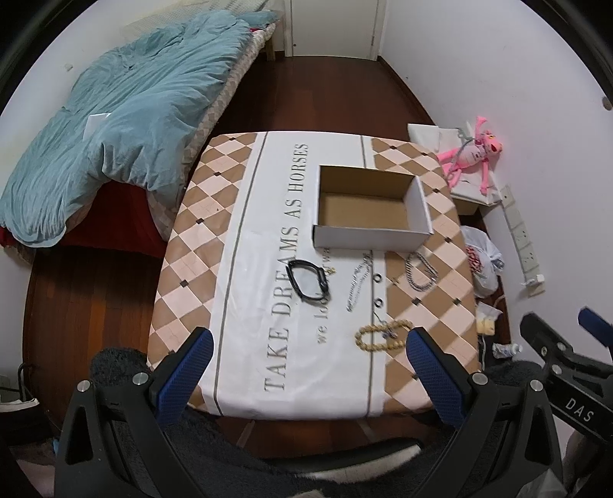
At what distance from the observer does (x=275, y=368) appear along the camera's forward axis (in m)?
0.311

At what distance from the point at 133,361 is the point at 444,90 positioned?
1667mm

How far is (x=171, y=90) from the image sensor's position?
400mm

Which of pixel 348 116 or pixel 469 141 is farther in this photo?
pixel 348 116

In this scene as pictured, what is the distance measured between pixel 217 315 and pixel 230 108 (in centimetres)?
148.4

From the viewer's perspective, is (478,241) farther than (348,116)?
No

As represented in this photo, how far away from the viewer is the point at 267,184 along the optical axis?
436mm

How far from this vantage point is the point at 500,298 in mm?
722

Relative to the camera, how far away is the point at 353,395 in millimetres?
295

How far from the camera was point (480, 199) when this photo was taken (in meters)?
0.750

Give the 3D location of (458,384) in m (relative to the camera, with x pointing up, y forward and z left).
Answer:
(-0.044, 0.062, -0.053)

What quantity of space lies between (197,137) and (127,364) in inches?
22.47

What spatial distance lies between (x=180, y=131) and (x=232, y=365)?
49.5 cm

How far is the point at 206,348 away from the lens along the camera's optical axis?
0.098m

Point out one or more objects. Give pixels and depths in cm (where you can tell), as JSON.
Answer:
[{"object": "thin silver chain", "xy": [358, 285]}, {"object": "black wristband", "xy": [308, 280], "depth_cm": 36.3}, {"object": "wooden bead bracelet", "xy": [383, 336]}, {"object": "teal duvet", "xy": [115, 107]}, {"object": "checked tablecloth", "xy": [199, 238], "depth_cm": 39.0}, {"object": "empty white cardboard box", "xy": [370, 207], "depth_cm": 41.5}]

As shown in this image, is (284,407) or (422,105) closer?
(284,407)

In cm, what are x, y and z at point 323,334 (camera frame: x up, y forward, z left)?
(-10.8, 33.1, -2.3)

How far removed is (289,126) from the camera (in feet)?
3.854
